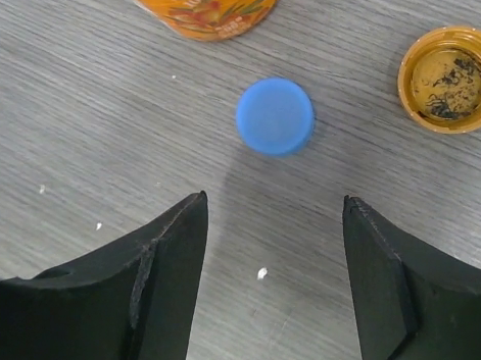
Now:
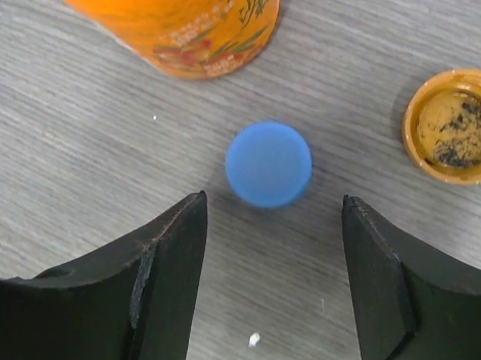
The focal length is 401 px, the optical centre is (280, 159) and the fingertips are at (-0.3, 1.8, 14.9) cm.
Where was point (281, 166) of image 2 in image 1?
[285, 119]
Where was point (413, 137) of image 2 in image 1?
[406, 91]
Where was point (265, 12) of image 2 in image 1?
out of view
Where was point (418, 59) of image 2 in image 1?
[414, 18]
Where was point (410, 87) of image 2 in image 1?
[405, 44]
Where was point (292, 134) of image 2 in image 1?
[295, 89]
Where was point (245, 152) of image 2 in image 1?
[253, 106]
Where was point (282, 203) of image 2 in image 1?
[287, 152]
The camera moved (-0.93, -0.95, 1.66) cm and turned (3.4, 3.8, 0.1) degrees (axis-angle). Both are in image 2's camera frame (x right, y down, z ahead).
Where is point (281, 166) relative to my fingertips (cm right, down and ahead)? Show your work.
In image 1: (285, 119)
Lens distortion: small
Without the rotation = (285, 119) rotated by (-3.4, -3.8, -0.1) degrees = (258, 143)
Shift in x = 258 − 281 = -23 px
Pixels from centre = 258 − 280 = -22 px
Depth = (focal length × move right − pixels from centre × move ahead) ÷ shift = (401 × (-0.93) − (-22) × 1.66) ÷ (-23) = (-372.93 − (-36.52)) ÷ (-23) = -336.41 ÷ (-23) = 14.6 cm
Right of the camera = (x − centre x) × depth ÷ focal length = (281 − 280) × 14.6 ÷ 401 = 0.0 cm
Down from the camera = (y − centre y) × depth ÷ focal length = (166 − 159) × 14.6 ÷ 401 = 0.3 cm
Offset = (right, down, depth) − fingertips = (0.0, 0.3, 14.6) − (-0.3, 1.8, 14.9) = (0.3, -1.5, -0.3) cm
Between the fingers? maybe
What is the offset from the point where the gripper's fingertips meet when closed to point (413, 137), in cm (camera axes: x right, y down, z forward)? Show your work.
In image 1: (406, 91)
Lens distortion: small
Without the rotation = (406, 91) rotated by (-3.4, -3.8, -0.1) degrees = (376, 116)
Shift in x = 376 − 413 = -37 px
Pixels from centre = 376 − 280 = 96 px
Depth = (focal length × move right − pixels from centre × move ahead) ÷ shift = (401 × (-0.93) − 96 × 1.66) ÷ (-37) = (-372.93 − 159.36) ÷ (-37) = -532.29 ÷ (-37) = 14.4 cm
Right of the camera = (x − centre x) × depth ÷ focal length = (413 − 280) × 14.4 ÷ 401 = 4.8 cm
Down from the camera = (y − centre y) × depth ÷ focal length = (137 − 159) × 14.4 ÷ 401 = -0.8 cm
Offset = (right, down, depth) − fingertips = (4.8, -0.8, 14.4) − (-0.3, 1.8, 14.9) = (5.1, -2.6, -0.5) cm
Between the fingers? no
